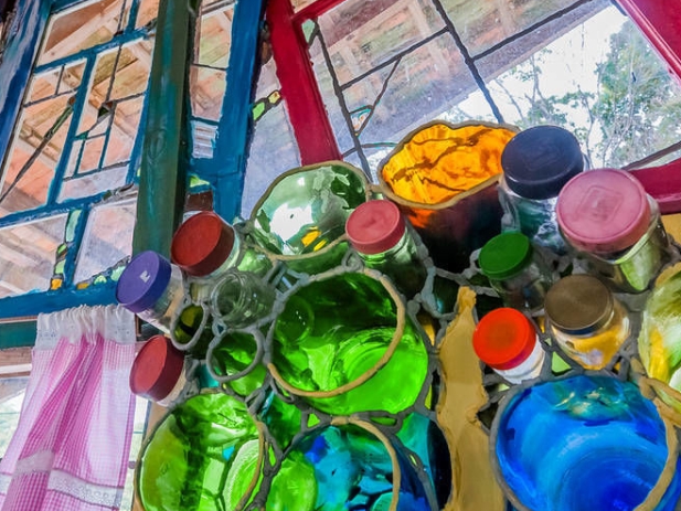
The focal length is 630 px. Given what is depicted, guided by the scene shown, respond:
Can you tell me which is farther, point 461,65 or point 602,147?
point 461,65

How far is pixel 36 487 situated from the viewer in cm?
114

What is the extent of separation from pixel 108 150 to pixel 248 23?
1.93 ft

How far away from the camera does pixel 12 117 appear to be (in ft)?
6.99

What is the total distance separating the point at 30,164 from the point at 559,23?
167cm

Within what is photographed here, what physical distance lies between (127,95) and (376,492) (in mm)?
1585

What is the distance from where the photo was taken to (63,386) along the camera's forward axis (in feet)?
4.20

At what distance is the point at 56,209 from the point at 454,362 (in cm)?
137

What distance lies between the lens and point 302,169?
1012 mm

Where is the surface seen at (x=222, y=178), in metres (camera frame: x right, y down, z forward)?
(-0.27, -0.18, 1.44)

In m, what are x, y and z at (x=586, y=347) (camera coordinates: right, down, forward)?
(0.25, 0.09, 0.66)

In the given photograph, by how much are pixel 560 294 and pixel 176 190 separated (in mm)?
962

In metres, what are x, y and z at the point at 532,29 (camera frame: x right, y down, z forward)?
(0.41, -0.49, 1.38)

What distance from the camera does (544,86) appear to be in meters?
1.30

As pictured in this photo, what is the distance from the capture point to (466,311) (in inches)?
35.5

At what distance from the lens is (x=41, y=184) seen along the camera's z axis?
2.00 meters

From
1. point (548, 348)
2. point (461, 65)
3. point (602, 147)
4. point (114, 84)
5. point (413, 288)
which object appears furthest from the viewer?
point (114, 84)

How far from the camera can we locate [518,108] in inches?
51.1

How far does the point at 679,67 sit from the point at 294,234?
729 mm

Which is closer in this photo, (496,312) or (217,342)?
(496,312)

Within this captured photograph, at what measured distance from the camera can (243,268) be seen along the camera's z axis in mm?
992

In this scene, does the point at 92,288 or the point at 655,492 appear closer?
the point at 655,492

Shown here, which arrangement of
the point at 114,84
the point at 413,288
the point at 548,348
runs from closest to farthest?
the point at 548,348
the point at 413,288
the point at 114,84
